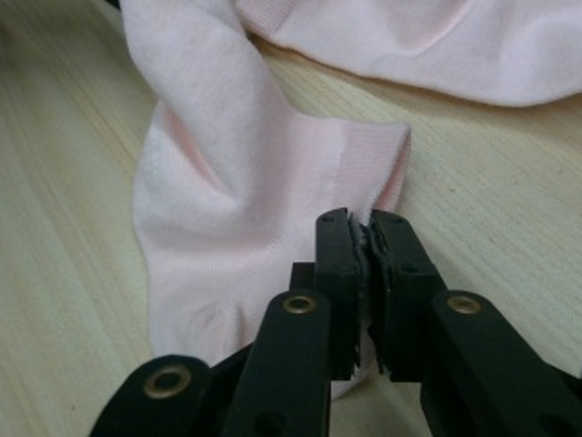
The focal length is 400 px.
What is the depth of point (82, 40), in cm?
17.4
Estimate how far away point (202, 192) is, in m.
0.098
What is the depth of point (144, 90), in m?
0.157
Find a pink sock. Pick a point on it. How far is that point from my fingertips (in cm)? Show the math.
Where the fingertips would meet: pixel (355, 248), depth ≈ 11.2 cm
Pink sock: pixel (250, 166), depth ≈ 9.8 cm
Ahead = object depth - fingertip depth = 9.8 - 11.2 = -1.4 cm
Right of the fingertips ≈ -2.7 cm
Down from the fingertips ≈ -2.1 cm
Straight-line distance = √(ahead² + right² + down²) = √((-1.4)² + (-2.7)² + (-2.1)²) = 3.7 cm
